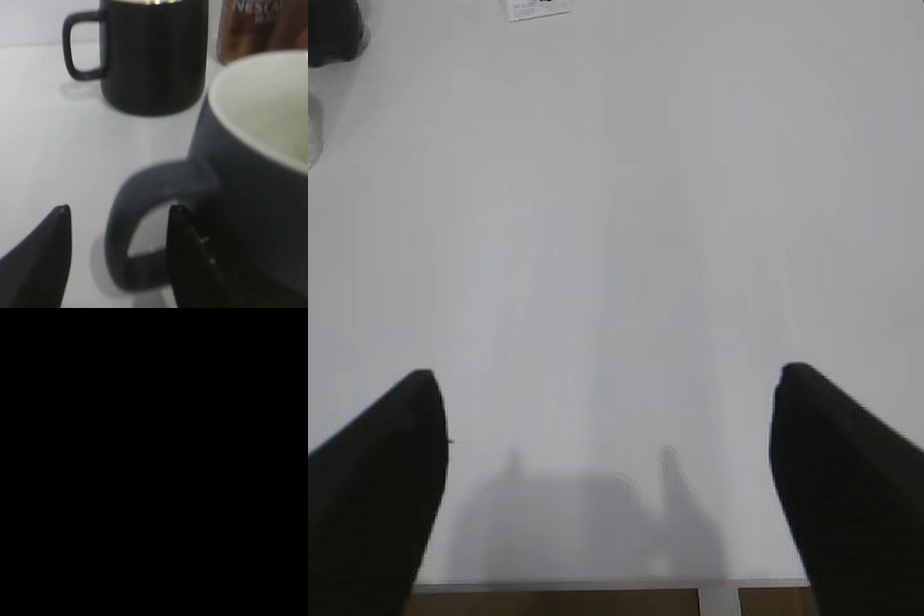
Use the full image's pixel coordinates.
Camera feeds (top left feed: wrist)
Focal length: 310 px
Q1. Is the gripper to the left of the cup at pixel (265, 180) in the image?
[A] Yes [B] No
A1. [A] Yes

